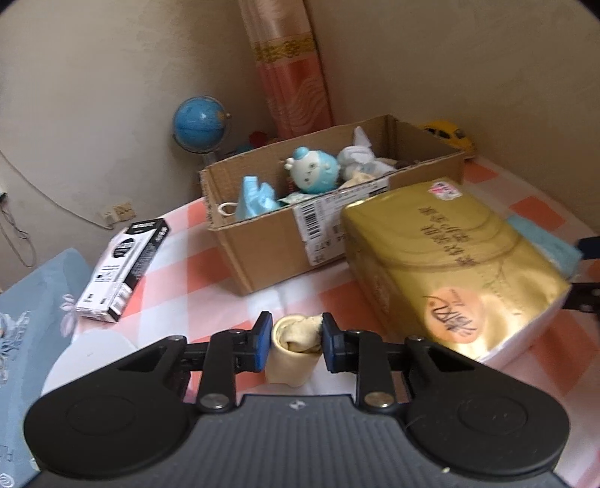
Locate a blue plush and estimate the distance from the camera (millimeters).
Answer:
(313,173), 271 millimeters

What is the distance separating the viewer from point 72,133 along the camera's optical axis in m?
0.806

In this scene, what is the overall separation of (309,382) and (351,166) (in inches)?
8.22

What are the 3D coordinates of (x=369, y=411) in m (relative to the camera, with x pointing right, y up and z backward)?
(0.018, -0.038, -0.058)

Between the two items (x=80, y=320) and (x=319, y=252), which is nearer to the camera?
(x=319, y=252)

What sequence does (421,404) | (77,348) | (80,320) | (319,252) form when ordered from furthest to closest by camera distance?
(80,320)
(319,252)
(77,348)
(421,404)

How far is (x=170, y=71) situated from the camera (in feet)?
2.771

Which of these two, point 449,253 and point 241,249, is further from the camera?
point 241,249

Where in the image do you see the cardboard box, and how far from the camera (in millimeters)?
(263,255), 201 millimeters

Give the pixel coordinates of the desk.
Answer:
(195, 262)

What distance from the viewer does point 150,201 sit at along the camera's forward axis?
112.2cm

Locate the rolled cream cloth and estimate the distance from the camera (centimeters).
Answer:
[295,350], 13.7 centimeters

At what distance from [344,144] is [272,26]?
1.764 ft

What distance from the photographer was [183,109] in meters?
0.824

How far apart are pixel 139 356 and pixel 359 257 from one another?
143 mm

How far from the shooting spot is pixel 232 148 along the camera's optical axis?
1114mm

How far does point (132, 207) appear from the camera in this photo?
110.2 centimetres

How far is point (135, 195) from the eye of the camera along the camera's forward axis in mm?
1082

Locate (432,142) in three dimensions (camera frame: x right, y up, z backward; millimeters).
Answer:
(136, 111, -242)

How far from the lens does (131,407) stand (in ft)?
0.166

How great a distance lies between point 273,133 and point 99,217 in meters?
0.893
